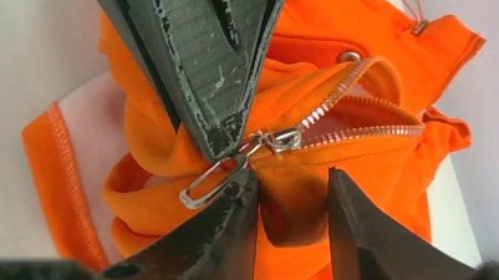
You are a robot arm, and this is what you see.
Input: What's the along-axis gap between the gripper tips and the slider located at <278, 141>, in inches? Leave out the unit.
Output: 0.7
